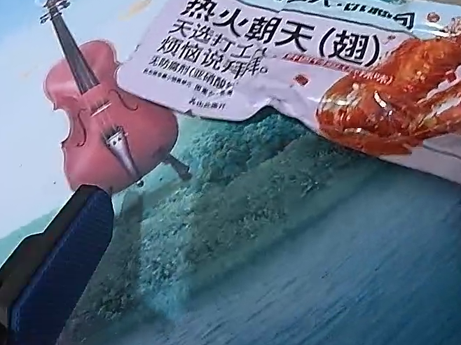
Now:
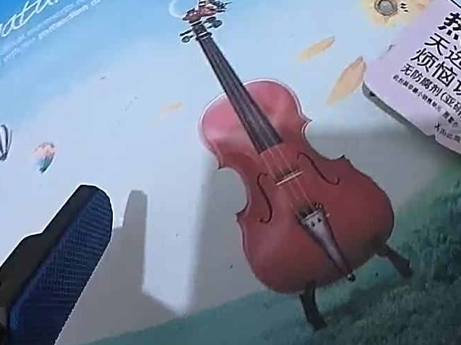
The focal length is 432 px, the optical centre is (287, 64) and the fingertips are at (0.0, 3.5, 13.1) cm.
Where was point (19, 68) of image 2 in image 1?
out of view
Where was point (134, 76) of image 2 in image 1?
[8, 55]
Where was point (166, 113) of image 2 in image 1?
[25, 76]
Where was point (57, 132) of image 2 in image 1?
out of view
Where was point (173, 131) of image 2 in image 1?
[28, 89]
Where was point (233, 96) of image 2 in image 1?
[70, 56]
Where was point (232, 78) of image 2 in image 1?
[71, 43]
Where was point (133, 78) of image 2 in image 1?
[6, 56]
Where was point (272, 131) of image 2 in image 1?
[93, 77]
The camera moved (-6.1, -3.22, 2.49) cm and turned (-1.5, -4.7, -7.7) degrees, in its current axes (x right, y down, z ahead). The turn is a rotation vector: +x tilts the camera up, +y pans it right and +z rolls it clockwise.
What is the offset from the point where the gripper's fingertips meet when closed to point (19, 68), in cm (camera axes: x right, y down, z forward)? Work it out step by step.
Same point in image 1: out of view, so can't triangulate
Estimated depth: about 17.9 cm
Right of the camera: about -12.9 cm
Down from the camera: about 0.2 cm
Offset = (right, down, depth) - fingertips = (-12.9, 0.2, 17.9) - (0.0, 3.5, 13.1) = (-12.9, -3.3, 4.8) cm
Between the fingers? no
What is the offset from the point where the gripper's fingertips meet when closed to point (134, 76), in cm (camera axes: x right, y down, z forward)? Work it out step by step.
Same point in image 1: (8, 55)
Lens distortion: too large to triangulate
Estimated depth: about 16.9 cm
Right of the camera: about -6.3 cm
Down from the camera: about 0.5 cm
Offset = (right, down, depth) - fingertips = (-6.3, 0.5, 16.9) - (0.0, 3.5, 13.1) = (-6.3, -3.0, 3.8) cm
Between the fingers? no
